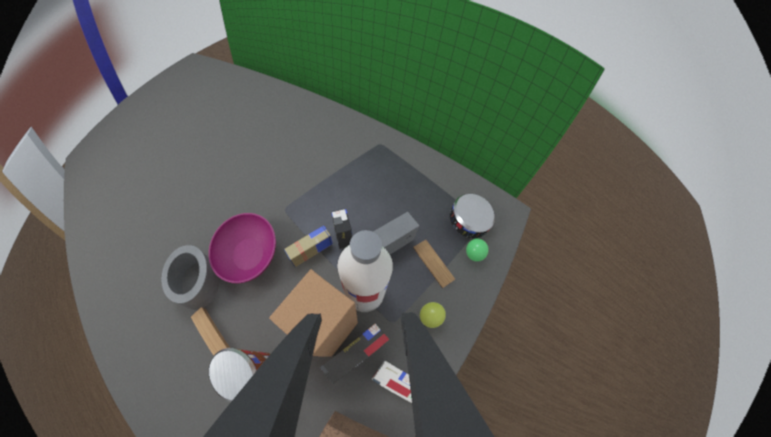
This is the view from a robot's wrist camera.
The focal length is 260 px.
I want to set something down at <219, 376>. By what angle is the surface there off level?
0°

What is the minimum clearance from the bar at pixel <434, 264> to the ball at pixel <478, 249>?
44 mm

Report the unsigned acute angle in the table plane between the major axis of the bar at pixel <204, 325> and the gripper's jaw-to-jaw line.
45°

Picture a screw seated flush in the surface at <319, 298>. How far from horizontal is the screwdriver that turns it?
90°

